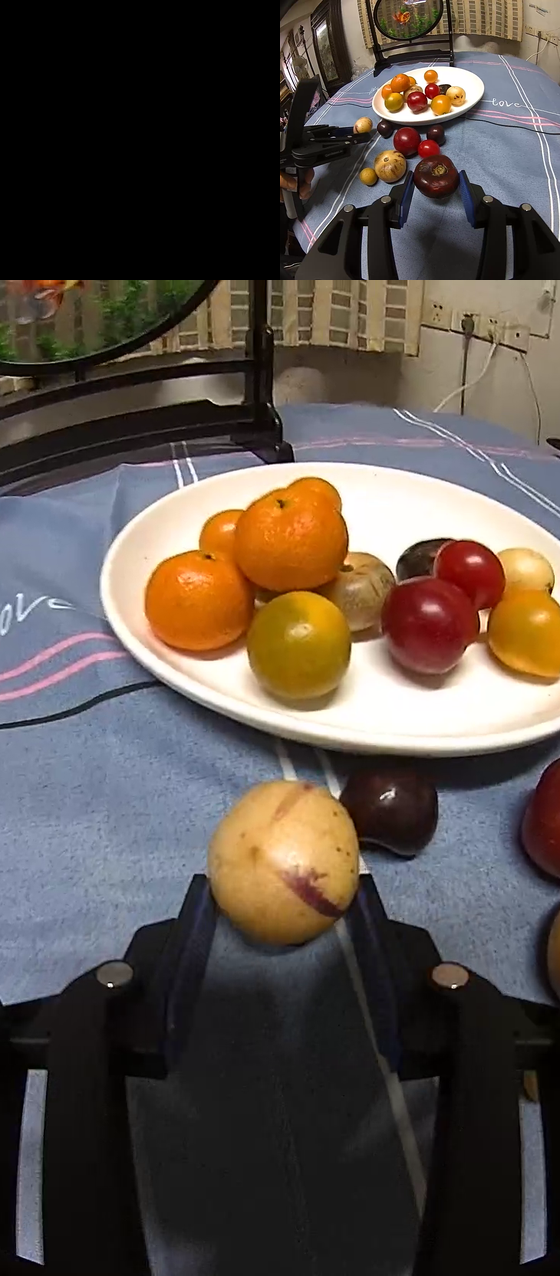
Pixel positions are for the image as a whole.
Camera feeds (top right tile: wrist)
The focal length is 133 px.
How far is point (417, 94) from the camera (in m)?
0.236
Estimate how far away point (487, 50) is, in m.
0.871
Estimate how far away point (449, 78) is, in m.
0.338
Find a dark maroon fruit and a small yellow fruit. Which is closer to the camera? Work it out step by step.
Dark maroon fruit: pixel (436, 176), depth ≈ 10.9 cm
Small yellow fruit: pixel (368, 176), depth ≈ 15.6 cm
Comparison: 10.9 < 15.6
Closer to the camera: dark maroon fruit
